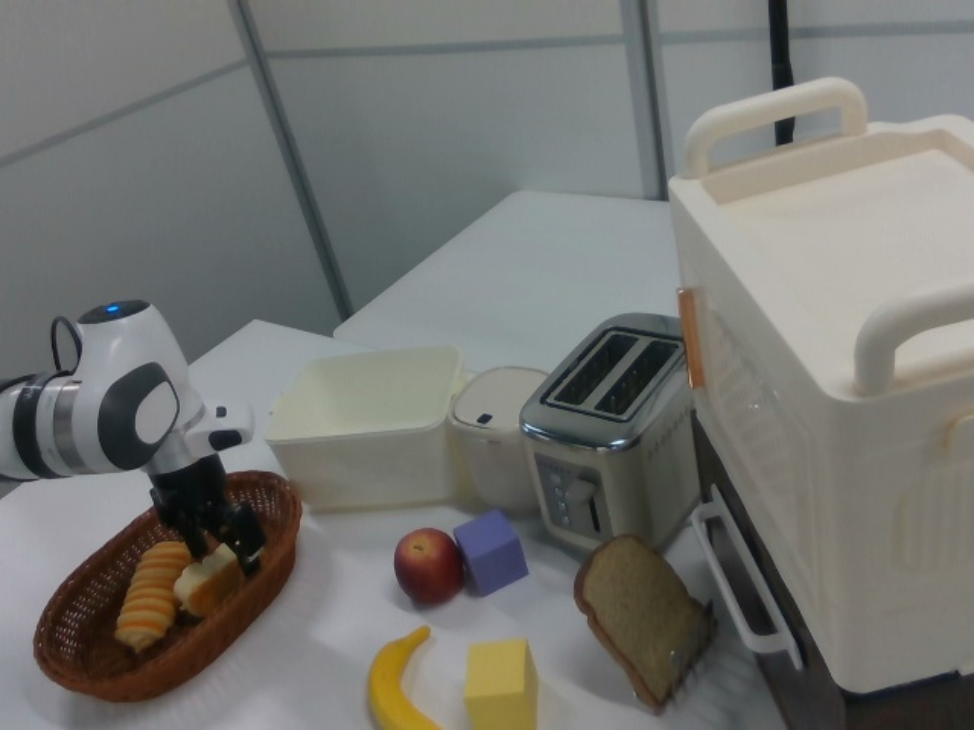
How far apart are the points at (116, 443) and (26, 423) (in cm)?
8.6
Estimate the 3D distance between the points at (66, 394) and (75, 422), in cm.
3.1
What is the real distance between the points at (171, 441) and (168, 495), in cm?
7.5
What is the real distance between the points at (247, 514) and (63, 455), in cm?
22.6
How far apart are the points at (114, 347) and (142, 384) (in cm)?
4.6
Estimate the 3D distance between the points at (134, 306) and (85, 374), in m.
0.089
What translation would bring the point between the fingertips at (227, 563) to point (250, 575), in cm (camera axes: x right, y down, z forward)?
3.6, 0.7, -3.4
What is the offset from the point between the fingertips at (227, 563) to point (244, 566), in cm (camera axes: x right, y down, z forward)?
3.2, -0.6, -4.4
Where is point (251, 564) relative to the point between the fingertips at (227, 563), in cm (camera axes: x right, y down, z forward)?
4.0, -0.8, -4.4
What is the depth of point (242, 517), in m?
1.014
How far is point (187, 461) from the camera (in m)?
0.975
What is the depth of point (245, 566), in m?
1.054
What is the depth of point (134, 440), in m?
0.855
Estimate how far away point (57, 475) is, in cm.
87.9
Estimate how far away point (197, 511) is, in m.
1.039
